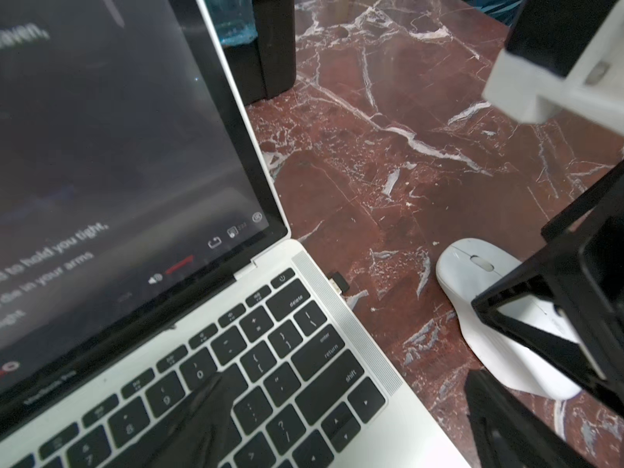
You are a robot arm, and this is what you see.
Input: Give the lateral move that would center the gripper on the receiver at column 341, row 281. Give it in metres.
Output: 0.005 left
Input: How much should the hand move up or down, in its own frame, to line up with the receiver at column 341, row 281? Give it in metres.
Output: 0.026 down
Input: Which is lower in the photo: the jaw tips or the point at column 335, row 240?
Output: the jaw tips
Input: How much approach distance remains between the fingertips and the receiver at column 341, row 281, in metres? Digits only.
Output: 0.091
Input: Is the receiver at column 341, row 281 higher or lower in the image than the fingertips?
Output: higher
